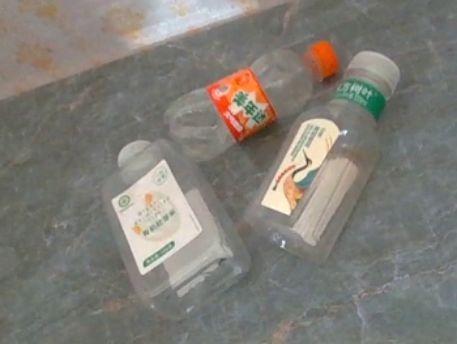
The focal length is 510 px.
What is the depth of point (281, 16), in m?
0.523
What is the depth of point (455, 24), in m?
0.424
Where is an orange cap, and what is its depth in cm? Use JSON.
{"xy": [323, 59], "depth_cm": 43.6}
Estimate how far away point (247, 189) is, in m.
0.448
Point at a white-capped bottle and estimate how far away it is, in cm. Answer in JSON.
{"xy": [183, 251], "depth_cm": 38.3}
